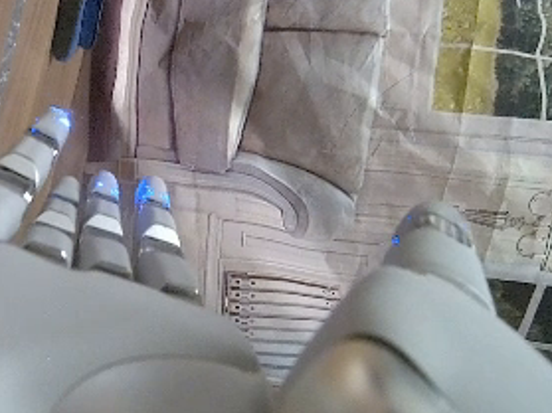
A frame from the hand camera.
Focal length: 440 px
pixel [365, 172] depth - 61.4 cm.
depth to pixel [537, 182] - 62.5 cm.
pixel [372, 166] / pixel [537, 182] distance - 18.0 cm.
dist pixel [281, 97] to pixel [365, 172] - 13.8 cm.
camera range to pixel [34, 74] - 32.3 cm.
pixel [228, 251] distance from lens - 53.0 cm.
